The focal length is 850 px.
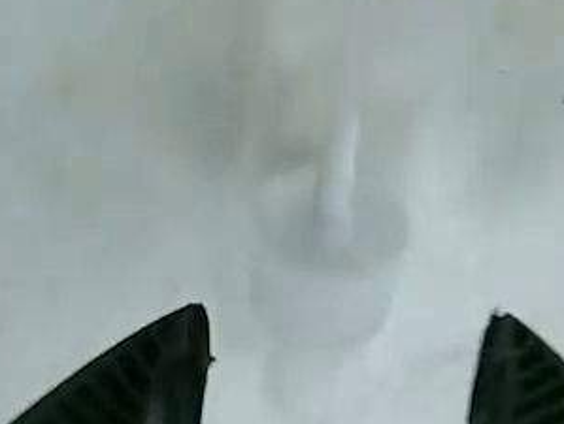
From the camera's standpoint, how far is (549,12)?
0.476 feet

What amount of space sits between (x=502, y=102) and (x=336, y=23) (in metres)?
0.03

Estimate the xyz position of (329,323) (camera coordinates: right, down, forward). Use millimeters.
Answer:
(10, 23, 172)

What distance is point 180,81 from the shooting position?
0.16m

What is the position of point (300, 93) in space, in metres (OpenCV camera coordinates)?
(0.003, -0.022, 0.157)

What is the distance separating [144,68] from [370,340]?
0.07 m

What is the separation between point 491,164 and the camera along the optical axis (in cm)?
15.6

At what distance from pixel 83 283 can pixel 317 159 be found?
0.188 ft

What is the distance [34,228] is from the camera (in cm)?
17.4

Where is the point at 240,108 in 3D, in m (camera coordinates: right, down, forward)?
(-0.008, -0.019, 0.159)

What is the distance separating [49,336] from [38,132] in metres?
0.05

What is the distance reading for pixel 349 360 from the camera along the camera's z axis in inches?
6.95

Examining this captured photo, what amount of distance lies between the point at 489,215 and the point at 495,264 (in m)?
0.01

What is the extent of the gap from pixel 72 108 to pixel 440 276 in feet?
0.26

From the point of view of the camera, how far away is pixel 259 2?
15.1 cm

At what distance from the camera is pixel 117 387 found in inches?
4.54

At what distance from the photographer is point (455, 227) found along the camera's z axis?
6.38 inches

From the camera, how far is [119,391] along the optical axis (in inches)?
4.51
